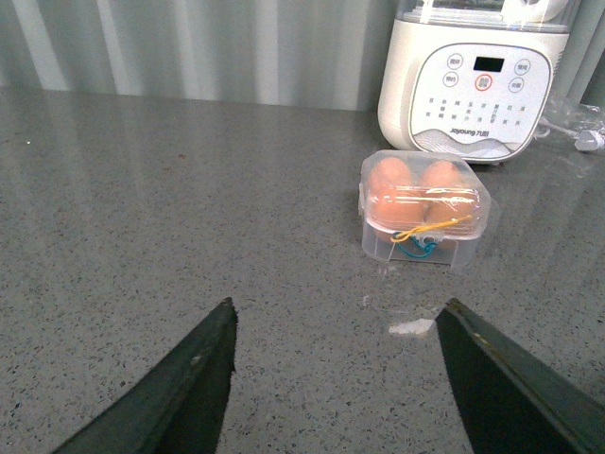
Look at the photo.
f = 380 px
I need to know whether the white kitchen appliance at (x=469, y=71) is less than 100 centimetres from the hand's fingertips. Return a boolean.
True
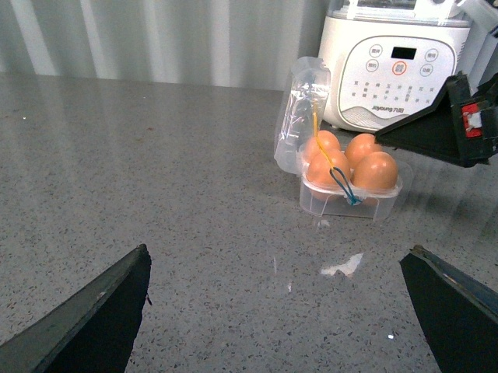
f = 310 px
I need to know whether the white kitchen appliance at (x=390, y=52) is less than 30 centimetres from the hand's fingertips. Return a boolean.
False
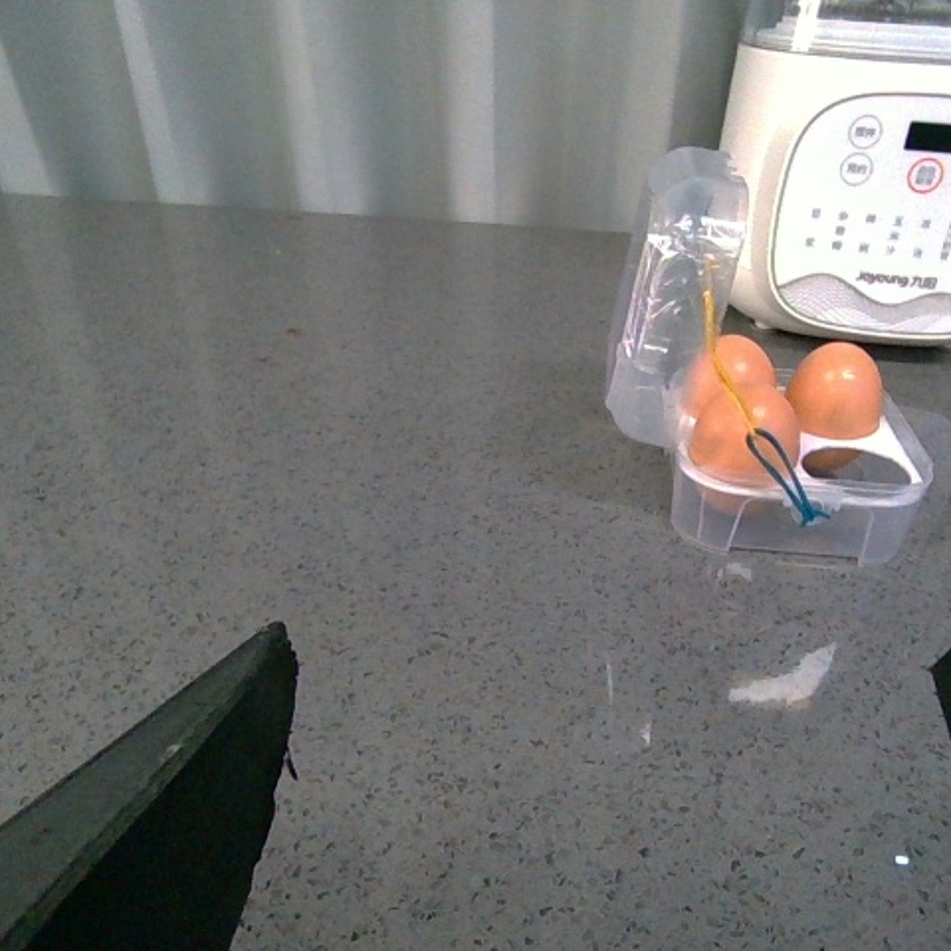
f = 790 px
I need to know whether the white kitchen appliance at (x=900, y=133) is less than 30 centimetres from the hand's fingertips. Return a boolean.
False
